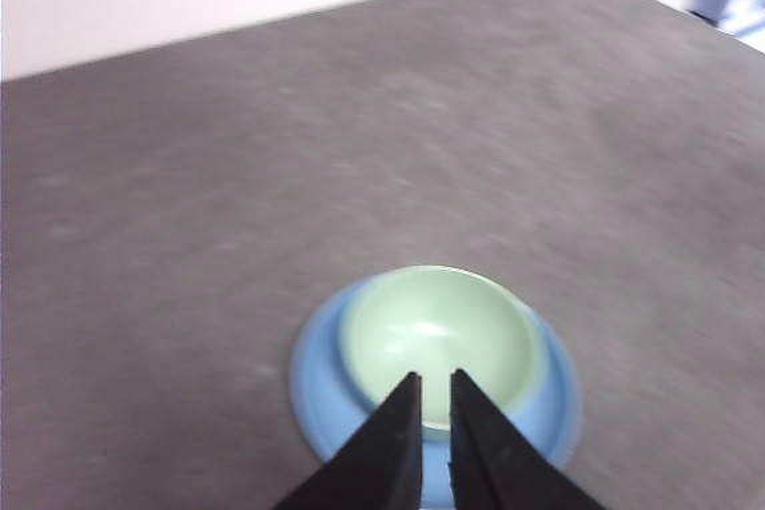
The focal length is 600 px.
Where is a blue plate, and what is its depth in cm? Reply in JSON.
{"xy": [330, 409], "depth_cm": 43.4}
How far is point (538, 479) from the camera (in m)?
0.080
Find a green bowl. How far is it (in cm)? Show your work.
Position in the image: (429, 319)
Edge pixels: (357, 296), (525, 396)
Apparent size = sqrt((525 - 357)^2 + (396 - 296)^2) = 196 px
Actual size ≈ 14.3 cm
Depth = focal length * actual size / apparent size = 600 * 14.3 / 196 = 43.8 cm
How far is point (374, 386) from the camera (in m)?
0.448
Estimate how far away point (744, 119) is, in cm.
79.6
